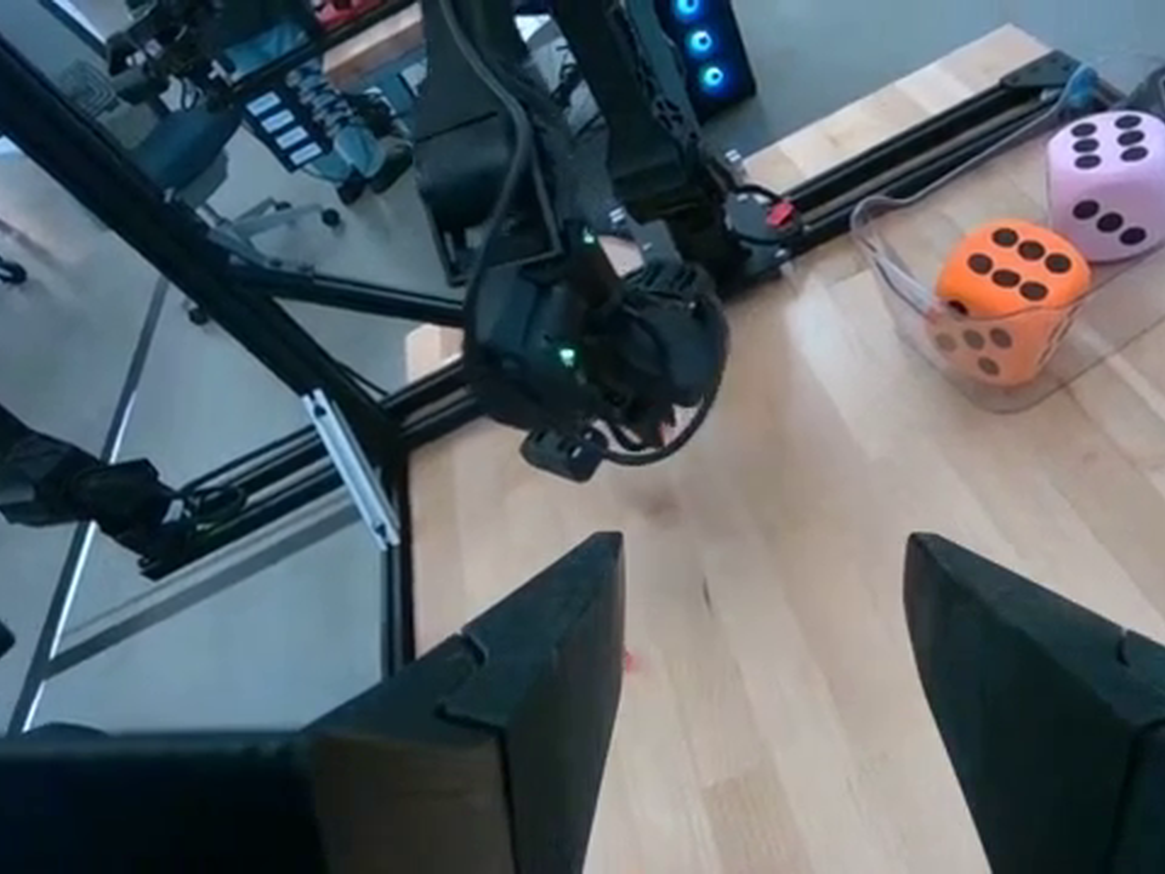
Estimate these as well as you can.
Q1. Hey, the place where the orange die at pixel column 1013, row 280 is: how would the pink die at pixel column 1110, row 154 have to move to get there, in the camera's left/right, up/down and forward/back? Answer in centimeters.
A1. left by 9.0, down by 10.0, back by 5.0

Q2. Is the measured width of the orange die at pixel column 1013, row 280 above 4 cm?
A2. yes

